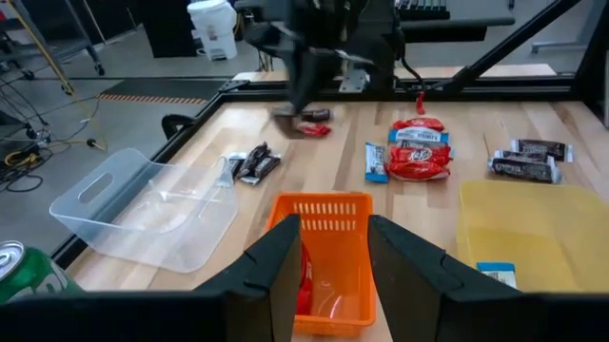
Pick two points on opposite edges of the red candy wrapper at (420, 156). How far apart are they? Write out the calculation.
Real size ≈ 8.3 cm
Opposite edges: (390, 156), (448, 156)
Size in pixels = 448 - 390 = 58 px
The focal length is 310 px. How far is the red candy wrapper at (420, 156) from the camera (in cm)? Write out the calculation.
Depth = focal length * real size / size in pixels = 310 * 8.3 / 58 = 44.4 cm
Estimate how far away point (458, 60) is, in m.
0.870
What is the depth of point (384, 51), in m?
0.320
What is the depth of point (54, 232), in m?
1.885
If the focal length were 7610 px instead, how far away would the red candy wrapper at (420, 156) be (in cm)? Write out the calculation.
Depth = focal length * real size / size in pixels = 7610 * 8.3 / 58 = 1089.0 cm
